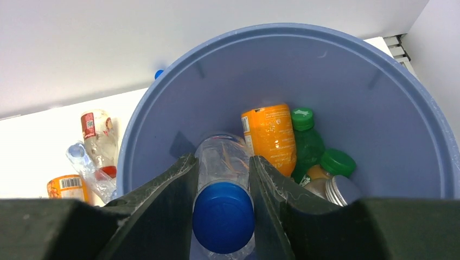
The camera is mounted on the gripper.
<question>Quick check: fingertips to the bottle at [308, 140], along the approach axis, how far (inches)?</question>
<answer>3.9 inches</answer>
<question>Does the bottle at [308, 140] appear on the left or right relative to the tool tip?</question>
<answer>Right</answer>
